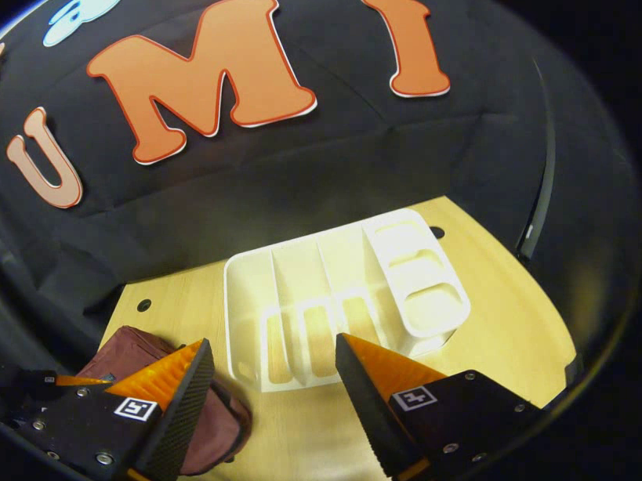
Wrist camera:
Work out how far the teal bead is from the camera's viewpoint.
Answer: I can't find the teal bead in this picture.
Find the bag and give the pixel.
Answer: (136, 356)
